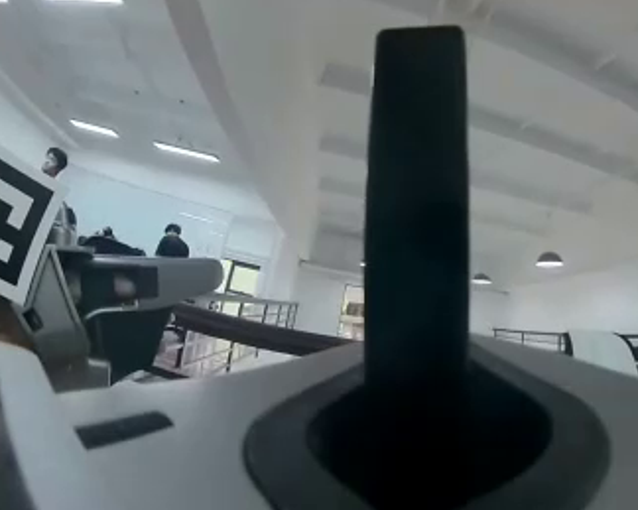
more distant: point x=497, y=144 or point x=390, y=219 = point x=497, y=144
viewer distance to point x=558, y=125 (metres) = 2.6
which farther point x=323, y=40 vs point x=505, y=38 = point x=323, y=40
depth order point x=522, y=50 vs point x=304, y=28 - farther = point x=304, y=28
spatial distance point x=558, y=125 to point x=505, y=38 (metres) = 1.7
